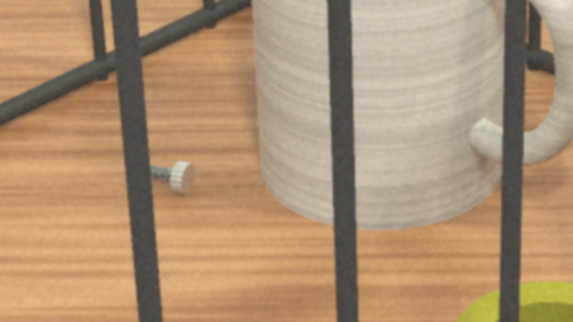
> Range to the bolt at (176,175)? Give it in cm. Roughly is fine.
66 cm
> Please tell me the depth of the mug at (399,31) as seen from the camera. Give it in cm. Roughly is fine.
61 cm
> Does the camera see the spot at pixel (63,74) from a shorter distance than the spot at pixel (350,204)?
No
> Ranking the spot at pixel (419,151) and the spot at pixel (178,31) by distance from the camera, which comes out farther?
The spot at pixel (178,31)
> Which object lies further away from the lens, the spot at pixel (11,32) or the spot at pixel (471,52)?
The spot at pixel (11,32)
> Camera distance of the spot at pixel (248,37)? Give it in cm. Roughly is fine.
75 cm
